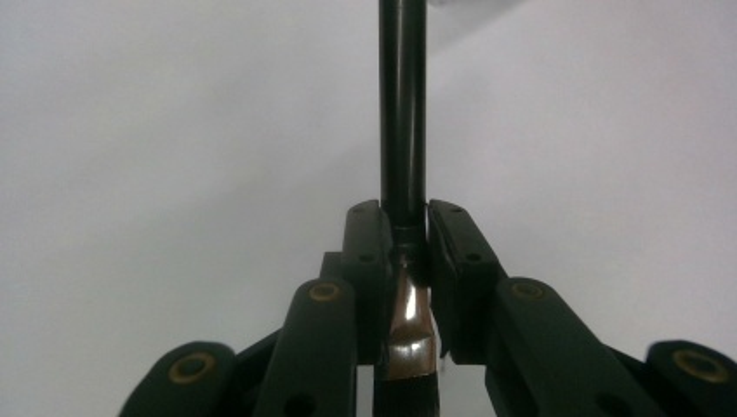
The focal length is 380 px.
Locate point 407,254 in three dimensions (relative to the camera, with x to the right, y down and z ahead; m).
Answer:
(0.009, 0.010, 0.084)

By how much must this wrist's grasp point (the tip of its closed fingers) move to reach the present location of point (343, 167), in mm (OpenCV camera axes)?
(-21, -24, 54)

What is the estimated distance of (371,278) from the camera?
69 millimetres

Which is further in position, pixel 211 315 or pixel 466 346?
pixel 211 315

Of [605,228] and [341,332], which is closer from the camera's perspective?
[341,332]

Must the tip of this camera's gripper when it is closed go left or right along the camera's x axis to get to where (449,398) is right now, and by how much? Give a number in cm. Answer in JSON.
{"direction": "right", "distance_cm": 2.2}

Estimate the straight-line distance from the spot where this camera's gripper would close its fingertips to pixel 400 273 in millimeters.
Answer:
30

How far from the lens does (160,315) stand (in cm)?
14.3

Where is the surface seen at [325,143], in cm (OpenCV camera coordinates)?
(-1.8, -2.9, 16.8)

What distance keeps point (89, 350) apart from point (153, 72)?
0.116 meters

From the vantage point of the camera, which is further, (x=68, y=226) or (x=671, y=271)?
(x=671, y=271)

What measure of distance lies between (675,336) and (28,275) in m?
0.270

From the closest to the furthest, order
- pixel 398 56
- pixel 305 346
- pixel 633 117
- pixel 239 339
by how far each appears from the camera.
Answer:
1. pixel 305 346
2. pixel 398 56
3. pixel 239 339
4. pixel 633 117

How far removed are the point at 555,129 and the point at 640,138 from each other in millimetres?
47

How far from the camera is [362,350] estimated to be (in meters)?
0.073

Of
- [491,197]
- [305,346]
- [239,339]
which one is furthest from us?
[491,197]

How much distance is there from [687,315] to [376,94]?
177 mm

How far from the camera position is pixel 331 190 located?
0.535 feet

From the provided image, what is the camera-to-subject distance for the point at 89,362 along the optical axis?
136 millimetres

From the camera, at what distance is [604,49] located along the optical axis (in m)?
0.200

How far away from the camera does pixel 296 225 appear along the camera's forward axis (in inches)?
6.21

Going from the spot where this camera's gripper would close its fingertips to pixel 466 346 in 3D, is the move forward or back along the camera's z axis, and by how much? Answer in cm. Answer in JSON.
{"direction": "back", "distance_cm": 3.9}

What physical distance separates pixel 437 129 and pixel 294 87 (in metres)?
0.069

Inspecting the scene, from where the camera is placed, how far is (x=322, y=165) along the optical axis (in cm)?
16.5

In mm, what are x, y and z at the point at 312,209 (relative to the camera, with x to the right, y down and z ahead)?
(-23, 1, 160)

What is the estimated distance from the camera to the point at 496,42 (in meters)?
0.192

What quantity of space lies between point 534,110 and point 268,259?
0.145m
